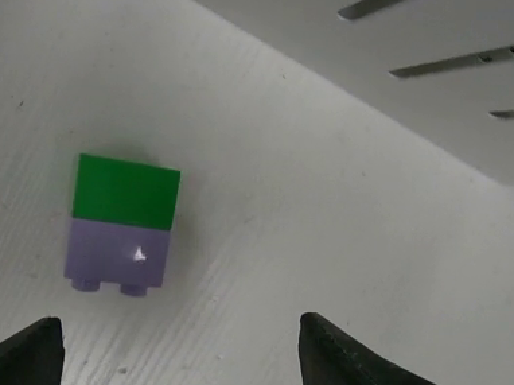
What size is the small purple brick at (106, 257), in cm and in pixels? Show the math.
Physical size ≈ 3.0 cm
Edge pixels: (68, 253), (164, 265)
Size in pixels = √((164 − 68)² + (265 − 253)²) = 97 px
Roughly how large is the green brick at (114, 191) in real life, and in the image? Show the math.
Physical size ≈ 3.0 cm
Edge pixels: (77, 185), (176, 201)
Size in pixels = √((176 − 77)² + (201 − 185)²) = 100 px
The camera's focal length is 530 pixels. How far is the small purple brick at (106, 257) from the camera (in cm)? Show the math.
Distance from the camera = focal length × physical size ÷ size in pixels = 530 × 3.0 ÷ 97 = 16.4 cm
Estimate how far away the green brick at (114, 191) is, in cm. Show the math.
Distance from the camera = focal length × physical size ÷ size in pixels = 530 × 3.0 ÷ 100 = 15.9 cm
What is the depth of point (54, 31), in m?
0.176
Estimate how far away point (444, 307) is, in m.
0.242
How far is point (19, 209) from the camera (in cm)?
18.5
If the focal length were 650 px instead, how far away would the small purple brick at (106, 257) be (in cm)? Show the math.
Distance from the camera = focal length × physical size ÷ size in pixels = 650 × 3.0 ÷ 97 = 20.1 cm
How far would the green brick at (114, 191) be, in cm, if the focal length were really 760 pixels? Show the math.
Distance from the camera = focal length × physical size ÷ size in pixels = 760 × 3.0 ÷ 100 = 22.8 cm
